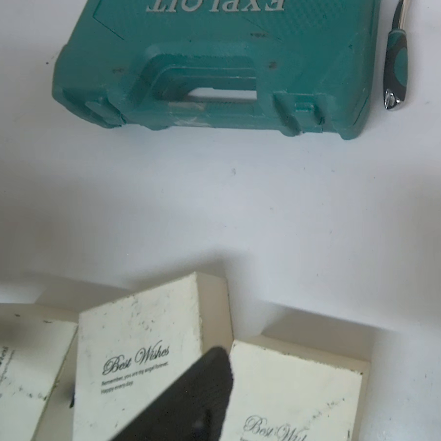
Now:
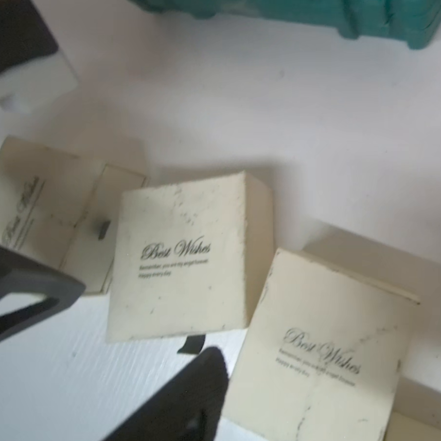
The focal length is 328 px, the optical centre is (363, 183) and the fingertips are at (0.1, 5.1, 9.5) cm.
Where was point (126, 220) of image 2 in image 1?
[86, 339]
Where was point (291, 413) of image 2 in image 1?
out of view
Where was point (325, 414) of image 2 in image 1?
out of view
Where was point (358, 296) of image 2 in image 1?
[308, 374]
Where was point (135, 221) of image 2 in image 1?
[95, 339]
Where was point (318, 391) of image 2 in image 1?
out of view
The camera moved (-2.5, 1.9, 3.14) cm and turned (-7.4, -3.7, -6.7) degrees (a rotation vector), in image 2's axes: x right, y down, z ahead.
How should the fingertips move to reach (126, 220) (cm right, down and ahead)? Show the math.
Match in image 1: (86, 339)
Lens distortion: small, but non-square pixels can throw off triangulation
Depth by eye: about 18.3 cm
Right of the camera: about -13.3 cm
Down from the camera: about 1.9 cm
From the fingertips = (right, down, depth) - fingertips = (-13.3, 1.9, 18.3) - (0.1, 5.1, 9.5) = (-13.4, -3.2, 8.8) cm
Is that point where the fingertips would close? no
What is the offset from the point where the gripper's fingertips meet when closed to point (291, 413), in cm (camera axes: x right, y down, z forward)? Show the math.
Match in image 1: out of view, so can't triangulate
Depth by eye: about 14.8 cm
Right of the camera: about -3.3 cm
Down from the camera: about 9.7 cm
From the fingertips = (right, down, depth) - fingertips = (-3.3, 9.7, 14.8) - (0.1, 5.1, 9.5) = (-3.4, 4.6, 5.3) cm
Is that point where the fingertips would close? no
